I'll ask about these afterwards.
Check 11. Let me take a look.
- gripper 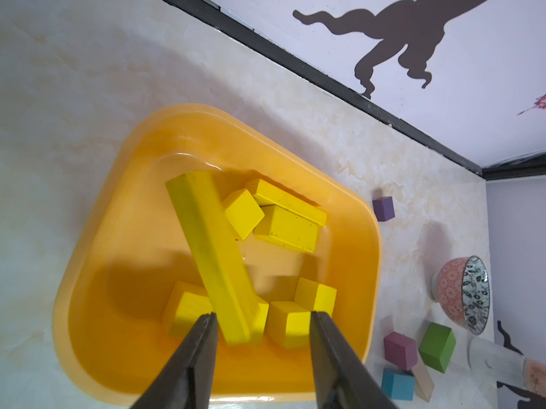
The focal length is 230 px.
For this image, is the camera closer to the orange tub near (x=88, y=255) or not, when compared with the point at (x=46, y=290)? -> Yes
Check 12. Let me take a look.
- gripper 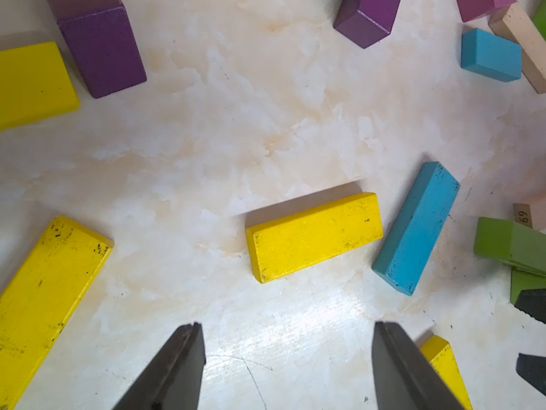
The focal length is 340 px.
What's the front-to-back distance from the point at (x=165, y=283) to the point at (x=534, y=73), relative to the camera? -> Roughly 10 centimeters
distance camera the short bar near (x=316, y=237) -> Roughly 21 centimeters
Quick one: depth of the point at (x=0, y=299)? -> Roughly 16 centimeters
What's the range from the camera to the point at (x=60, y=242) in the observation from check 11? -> Roughly 15 centimeters
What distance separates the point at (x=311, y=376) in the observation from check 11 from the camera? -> Roughly 20 centimeters
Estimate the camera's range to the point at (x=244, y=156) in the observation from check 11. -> Roughly 19 centimeters
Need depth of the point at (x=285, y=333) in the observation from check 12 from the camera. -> Roughly 23 centimeters
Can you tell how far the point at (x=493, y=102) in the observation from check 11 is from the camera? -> Roughly 43 centimeters
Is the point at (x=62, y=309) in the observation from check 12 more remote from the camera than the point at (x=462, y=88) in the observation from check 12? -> No
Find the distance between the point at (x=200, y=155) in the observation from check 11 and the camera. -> Roughly 20 centimeters
